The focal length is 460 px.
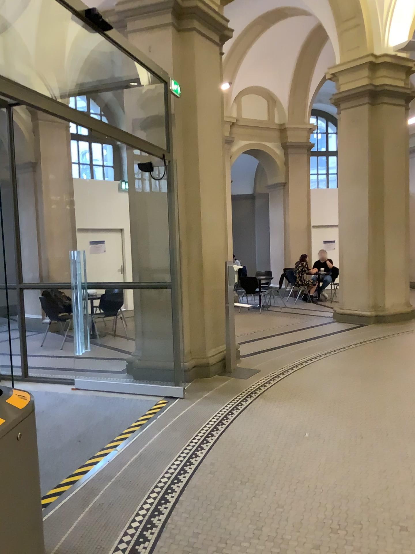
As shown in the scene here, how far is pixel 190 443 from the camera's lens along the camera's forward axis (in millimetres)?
3562

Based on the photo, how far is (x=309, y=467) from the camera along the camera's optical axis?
3135mm

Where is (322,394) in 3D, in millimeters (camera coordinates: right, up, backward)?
(1132, -1178, -4574)

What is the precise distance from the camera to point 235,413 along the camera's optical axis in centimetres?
416

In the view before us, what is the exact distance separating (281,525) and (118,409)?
7.30 ft

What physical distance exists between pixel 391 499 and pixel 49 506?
2037mm

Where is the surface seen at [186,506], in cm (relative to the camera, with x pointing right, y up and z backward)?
(-13, -137, -273)

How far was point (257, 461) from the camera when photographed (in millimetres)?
3248

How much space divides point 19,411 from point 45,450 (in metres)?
2.14

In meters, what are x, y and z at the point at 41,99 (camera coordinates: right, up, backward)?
(-1.02, 1.07, -2.81)

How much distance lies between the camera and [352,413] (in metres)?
4.05

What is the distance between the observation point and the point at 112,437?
12.3 feet

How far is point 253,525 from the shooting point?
8.32ft

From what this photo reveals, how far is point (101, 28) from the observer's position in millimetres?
3484

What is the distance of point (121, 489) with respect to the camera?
2943 mm

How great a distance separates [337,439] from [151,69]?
373cm
